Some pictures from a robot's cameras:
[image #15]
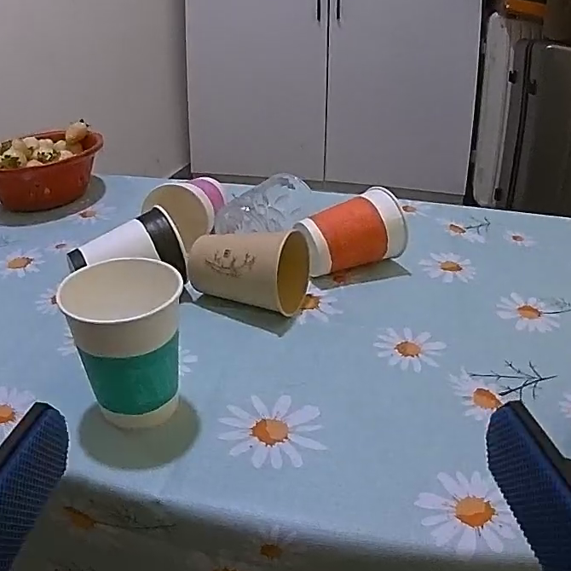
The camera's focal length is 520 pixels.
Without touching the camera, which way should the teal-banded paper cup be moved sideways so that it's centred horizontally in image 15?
right
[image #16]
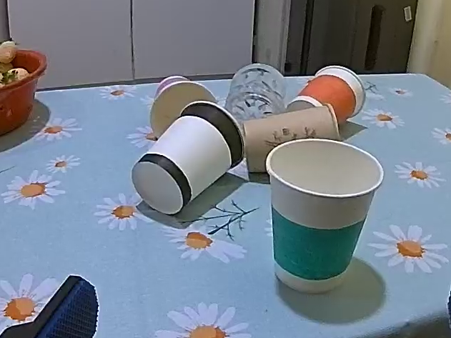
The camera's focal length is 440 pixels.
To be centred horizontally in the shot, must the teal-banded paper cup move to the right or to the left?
left
